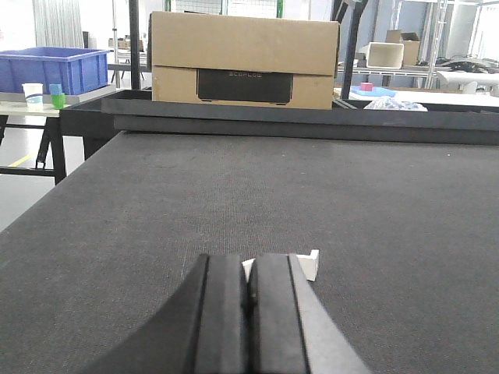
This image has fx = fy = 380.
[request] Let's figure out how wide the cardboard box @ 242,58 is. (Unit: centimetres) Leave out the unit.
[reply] 20.7
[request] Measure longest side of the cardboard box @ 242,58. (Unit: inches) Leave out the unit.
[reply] 17.7
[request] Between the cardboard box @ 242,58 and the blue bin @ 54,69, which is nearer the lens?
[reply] cardboard box
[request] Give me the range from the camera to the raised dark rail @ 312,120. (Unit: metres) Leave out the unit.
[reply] 0.952
